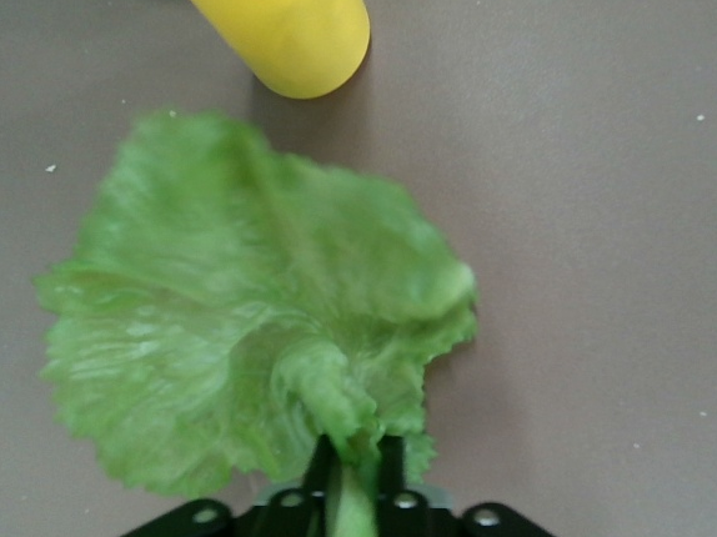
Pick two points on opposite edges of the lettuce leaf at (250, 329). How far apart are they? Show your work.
Actual size ≈ 12.2 cm
Edges: (79, 238), (424, 422)
Size in the image = √((424 - 79)² + (422 - 238)²) = 391 px
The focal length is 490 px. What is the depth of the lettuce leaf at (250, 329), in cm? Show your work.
Depth = focal length × actual size / size in the image = 490 × 12.2 / 391 = 15.3 cm
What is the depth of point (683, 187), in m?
0.152
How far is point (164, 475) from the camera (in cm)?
14.9
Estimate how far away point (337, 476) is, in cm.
13.9
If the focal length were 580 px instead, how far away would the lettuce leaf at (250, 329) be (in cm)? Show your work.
Depth = focal length × actual size / size in the image = 580 × 12.2 / 391 = 18.1 cm
